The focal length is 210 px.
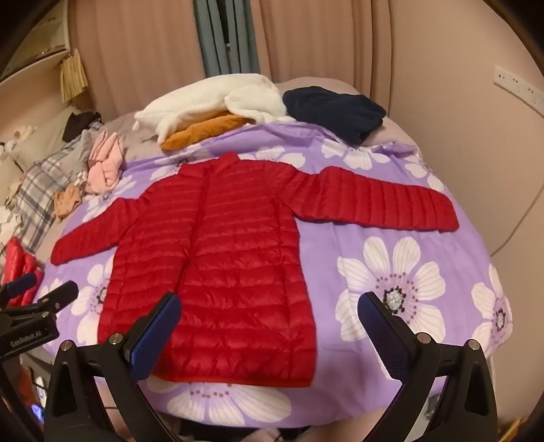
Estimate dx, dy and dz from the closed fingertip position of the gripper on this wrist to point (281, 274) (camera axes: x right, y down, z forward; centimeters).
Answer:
(1.6, 3.0, 20.1)

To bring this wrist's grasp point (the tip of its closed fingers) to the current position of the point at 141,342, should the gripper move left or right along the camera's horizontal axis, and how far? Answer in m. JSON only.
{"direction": "left", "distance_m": 0.053}

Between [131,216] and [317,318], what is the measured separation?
50.6cm

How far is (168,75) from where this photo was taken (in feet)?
3.353

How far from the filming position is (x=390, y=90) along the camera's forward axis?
3.731ft

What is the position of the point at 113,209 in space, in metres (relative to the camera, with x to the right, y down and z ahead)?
(-0.457, -0.065, 0.478)

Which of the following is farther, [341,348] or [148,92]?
[148,92]

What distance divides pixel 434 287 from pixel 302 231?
277 millimetres

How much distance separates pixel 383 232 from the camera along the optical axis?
1.234ft

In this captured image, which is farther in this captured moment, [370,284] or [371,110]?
[371,110]

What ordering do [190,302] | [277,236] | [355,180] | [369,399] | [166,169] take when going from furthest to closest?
[166,169]
[355,180]
[277,236]
[190,302]
[369,399]

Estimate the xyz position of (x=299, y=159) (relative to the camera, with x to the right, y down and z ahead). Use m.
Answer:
(0.082, -0.214, 0.587)

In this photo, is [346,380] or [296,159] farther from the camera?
[296,159]

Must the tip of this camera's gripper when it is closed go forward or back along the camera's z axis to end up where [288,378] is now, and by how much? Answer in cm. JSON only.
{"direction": "forward", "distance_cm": 8.8}

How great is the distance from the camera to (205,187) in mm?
518

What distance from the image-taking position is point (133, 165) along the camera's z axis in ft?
2.280

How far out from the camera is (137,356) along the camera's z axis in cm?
5.9

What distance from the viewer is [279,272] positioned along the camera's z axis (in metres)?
0.331

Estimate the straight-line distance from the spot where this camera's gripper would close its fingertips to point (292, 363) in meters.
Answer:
0.165

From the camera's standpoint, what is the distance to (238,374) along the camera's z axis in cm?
22.1

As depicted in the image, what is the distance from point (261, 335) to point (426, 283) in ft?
0.967

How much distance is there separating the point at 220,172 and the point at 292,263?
34.2 cm

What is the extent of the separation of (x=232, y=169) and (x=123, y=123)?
1.175 metres

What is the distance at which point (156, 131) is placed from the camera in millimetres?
621

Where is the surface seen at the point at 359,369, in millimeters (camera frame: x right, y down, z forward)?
(121, 187, 224)

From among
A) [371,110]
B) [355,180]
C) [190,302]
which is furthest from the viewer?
[371,110]

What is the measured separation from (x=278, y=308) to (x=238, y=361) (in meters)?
0.096
